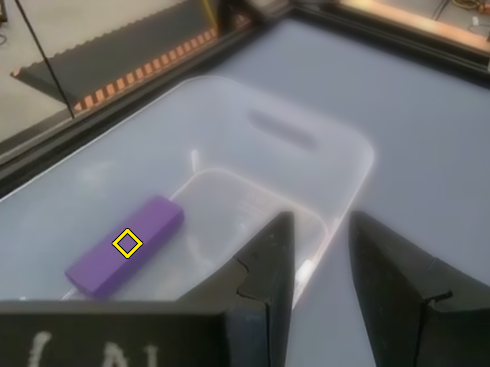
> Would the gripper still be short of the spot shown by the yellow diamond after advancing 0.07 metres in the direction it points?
Yes
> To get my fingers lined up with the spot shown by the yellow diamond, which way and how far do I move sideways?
For the spot shown by the yellow diamond: 0.11 metres left.
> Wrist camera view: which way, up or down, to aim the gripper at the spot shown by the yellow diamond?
Down.
